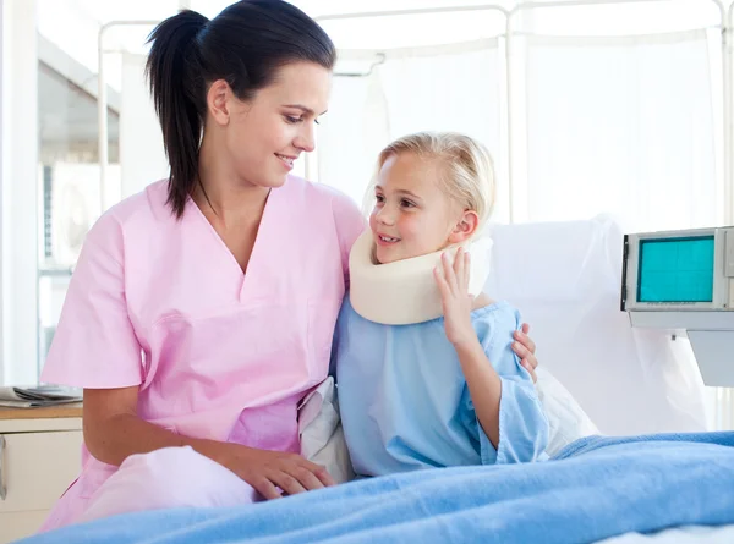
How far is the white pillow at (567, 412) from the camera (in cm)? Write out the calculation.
Edge pixels: (537, 366), (574, 441)
True size ≈ 15.8 cm
Apparent size = √((574 - 537)² + (441 - 366)²) = 84 px
Focal length ≈ 910 px
Distance from the camera = focal length × true size / apparent size = 910 × 15.8 / 84 = 171.2 cm
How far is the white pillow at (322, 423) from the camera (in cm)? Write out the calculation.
Edge pixels: (319, 384), (340, 483)
True size ≈ 18.3 cm
Apparent size = √((340 - 319)² + (483 - 384)²) = 101 px
Distance from the camera = focal length × true size / apparent size = 910 × 18.3 / 101 = 164.9 cm
